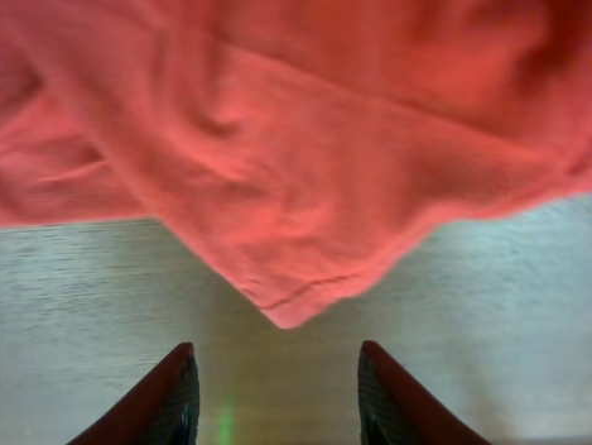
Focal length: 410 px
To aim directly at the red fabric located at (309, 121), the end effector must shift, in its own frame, up.
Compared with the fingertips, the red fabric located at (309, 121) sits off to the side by 1.1 centimetres to the right.
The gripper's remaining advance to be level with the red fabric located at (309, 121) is 7.4 centimetres.
